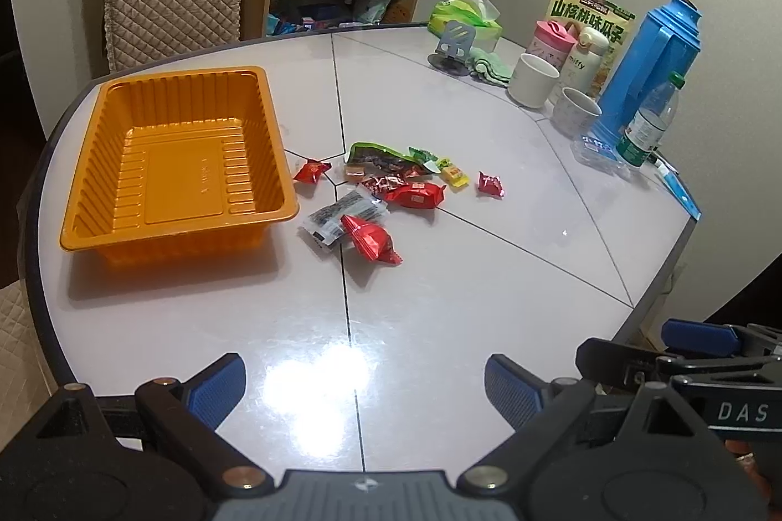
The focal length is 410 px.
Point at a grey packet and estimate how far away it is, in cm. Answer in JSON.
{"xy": [340, 213], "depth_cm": 41.7}
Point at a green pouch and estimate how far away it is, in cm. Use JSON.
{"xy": [379, 157], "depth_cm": 47.9}
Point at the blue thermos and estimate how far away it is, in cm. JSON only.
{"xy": [647, 73], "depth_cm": 55.7}
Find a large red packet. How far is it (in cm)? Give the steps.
Location: (370, 238)
Edges: (355, 249), (386, 231)
Size in the image = √((386 − 355)² + (249 − 231)²) = 36 px
Actual size ≈ 3.5 cm
Distance from the camera = focal length × actual size / size in the image = 410 × 3.5 / 36 = 39.9 cm
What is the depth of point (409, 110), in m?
0.611
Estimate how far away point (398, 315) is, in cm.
39.0
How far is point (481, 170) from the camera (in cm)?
55.4
